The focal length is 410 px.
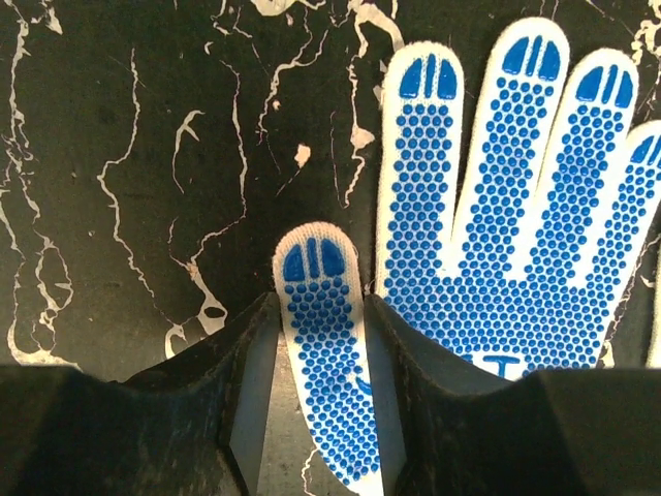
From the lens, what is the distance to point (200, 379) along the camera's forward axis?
70mm

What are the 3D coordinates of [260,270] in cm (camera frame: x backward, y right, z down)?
(-14.8, -2.3, 0.7)

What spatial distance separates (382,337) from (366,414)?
74 mm

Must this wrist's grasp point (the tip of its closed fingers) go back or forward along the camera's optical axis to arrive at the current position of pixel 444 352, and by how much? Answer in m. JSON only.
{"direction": "back", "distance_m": 0.059}

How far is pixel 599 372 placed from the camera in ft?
0.111

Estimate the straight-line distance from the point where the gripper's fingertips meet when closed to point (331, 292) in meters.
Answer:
0.005

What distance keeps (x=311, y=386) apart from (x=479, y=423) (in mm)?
120

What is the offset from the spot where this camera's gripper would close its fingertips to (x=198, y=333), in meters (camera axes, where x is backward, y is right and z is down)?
(-0.003, -0.046, 0.012)

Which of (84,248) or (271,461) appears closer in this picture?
(84,248)

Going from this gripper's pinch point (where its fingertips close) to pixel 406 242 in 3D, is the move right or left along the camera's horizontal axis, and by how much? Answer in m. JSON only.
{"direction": "right", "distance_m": 0.031}

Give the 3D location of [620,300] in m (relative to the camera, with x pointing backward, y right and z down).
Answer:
(-0.169, 0.126, 0.020)

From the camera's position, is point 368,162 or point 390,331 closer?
point 390,331

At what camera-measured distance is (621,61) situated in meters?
0.138

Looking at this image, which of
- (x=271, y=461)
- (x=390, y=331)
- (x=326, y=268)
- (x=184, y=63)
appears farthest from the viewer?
(x=271, y=461)

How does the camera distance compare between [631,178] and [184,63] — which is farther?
[631,178]

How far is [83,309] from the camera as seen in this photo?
0.145 meters

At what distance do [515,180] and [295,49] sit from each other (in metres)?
0.089

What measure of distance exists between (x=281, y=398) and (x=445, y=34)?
5.79 inches

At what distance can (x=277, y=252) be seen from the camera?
14.6 centimetres

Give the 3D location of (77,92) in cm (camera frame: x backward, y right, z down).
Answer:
(-12.6, -7.7, -5.0)

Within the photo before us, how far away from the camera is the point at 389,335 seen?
101 millimetres

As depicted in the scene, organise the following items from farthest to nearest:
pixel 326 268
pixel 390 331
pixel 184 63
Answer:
pixel 326 268 → pixel 184 63 → pixel 390 331

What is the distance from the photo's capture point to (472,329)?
0.523 feet

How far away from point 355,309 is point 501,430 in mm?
112

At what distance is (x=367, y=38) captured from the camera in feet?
0.430

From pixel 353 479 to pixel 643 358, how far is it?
14.0 cm

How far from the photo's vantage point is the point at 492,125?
0.456ft
